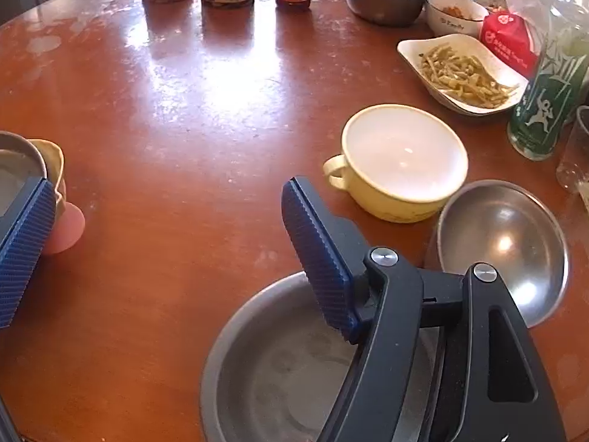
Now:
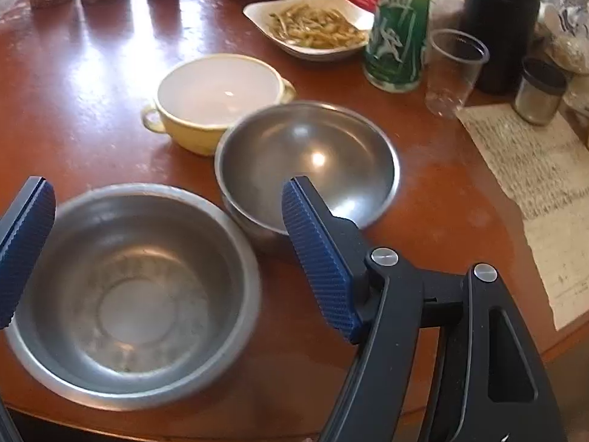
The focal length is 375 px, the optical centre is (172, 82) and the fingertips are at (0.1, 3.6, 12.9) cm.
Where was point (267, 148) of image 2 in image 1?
[464, 229]
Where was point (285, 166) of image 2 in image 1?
[475, 248]
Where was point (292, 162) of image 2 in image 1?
[481, 245]
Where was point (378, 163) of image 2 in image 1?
[553, 257]
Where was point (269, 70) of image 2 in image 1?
[448, 131]
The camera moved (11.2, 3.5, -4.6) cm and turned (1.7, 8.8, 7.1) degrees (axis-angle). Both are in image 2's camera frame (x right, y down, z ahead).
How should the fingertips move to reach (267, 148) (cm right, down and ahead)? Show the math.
Same point in image 1: (464, 229)
Lens distortion: too large to triangulate
Depth ≈ 25.4 cm
Right of the camera ≈ 6.7 cm
Down from the camera ≈ 4.6 cm
From the fingertips = (right, down, depth) - fingertips = (6.7, 4.6, 25.4) - (0.1, 3.6, 12.9) = (6.6, 1.0, 12.5) cm
Is that point where the fingertips would close? no
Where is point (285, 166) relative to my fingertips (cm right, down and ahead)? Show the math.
Same point in image 1: (475, 248)
Lens distortion: too large to triangulate
Depth ≈ 25.0 cm
Right of the camera ≈ 8.0 cm
Down from the camera ≈ 5.9 cm
From the fingertips = (right, down, depth) - fingertips = (8.0, 5.9, 25.0) - (0.1, 3.6, 12.9) = (7.9, 2.3, 12.1) cm
Is that point where the fingertips would close? no
